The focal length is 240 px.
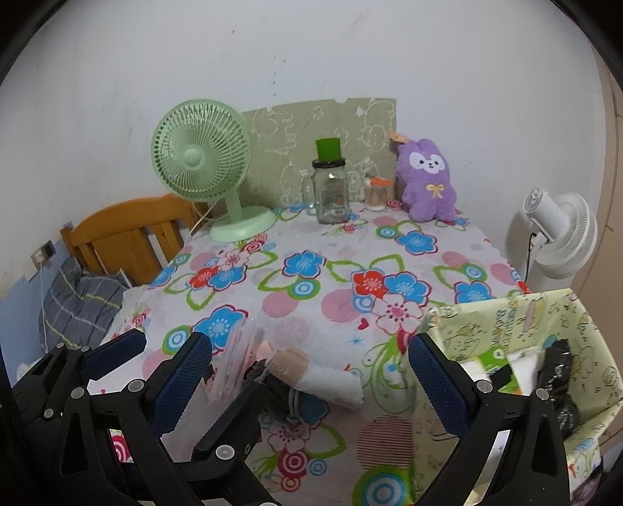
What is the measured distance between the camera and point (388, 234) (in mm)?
461

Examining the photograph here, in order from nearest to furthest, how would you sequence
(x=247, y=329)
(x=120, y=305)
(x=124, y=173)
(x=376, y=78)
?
(x=247, y=329) < (x=376, y=78) < (x=124, y=173) < (x=120, y=305)

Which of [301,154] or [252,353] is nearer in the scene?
[252,353]

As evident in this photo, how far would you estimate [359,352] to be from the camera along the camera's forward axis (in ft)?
0.83

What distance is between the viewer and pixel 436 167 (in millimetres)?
461

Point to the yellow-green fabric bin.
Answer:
(518, 323)

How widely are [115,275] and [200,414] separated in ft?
3.05

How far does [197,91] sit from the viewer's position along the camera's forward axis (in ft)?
1.53

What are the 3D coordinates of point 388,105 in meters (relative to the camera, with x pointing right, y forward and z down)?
(0.197, 0.474, -0.402)

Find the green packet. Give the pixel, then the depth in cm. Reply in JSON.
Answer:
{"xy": [497, 359], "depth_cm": 15.4}

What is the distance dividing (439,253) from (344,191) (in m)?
0.23

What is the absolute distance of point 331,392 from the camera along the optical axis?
18.9cm

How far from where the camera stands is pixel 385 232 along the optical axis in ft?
1.53

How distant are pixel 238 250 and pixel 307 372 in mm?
344

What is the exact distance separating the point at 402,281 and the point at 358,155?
1.244 feet

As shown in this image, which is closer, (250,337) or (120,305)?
(250,337)

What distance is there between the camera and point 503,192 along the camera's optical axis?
0.55 m

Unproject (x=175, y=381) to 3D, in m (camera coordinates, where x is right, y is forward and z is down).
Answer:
(-0.051, 0.073, 0.043)

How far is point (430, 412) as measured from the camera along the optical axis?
12.6 centimetres
